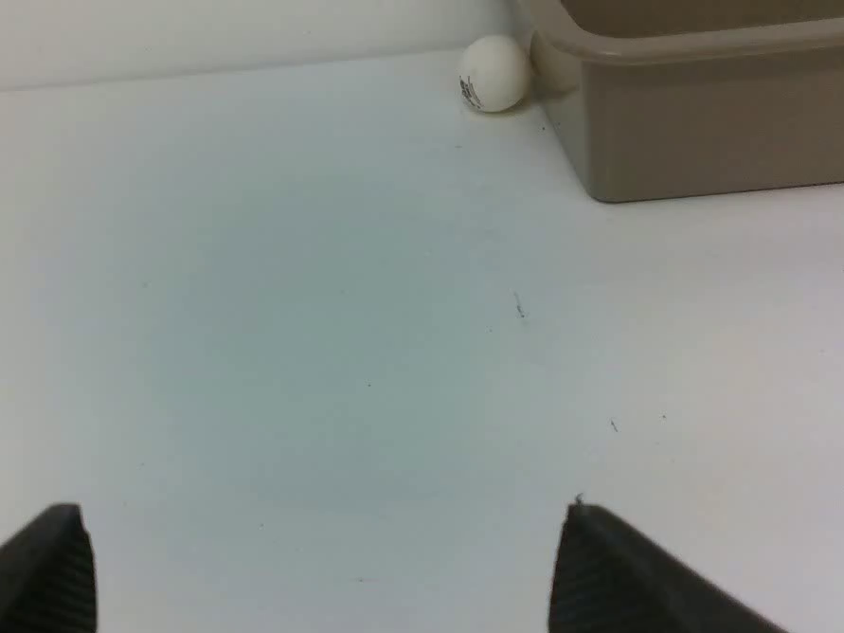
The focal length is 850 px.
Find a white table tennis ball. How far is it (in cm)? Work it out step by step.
Pixel: (494, 64)
Endpoints: (489, 36), (500, 111)
Apparent size = sqrt((500 - 489)^2 + (111 - 36)^2) = 76 px
Physical size: about 4.0 cm
Depth = focal length * physical size / apparent size = 850 * 4.0 / 76 = 44.7 cm
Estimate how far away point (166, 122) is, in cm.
51.9
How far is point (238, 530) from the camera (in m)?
0.293
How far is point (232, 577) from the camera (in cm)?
28.0
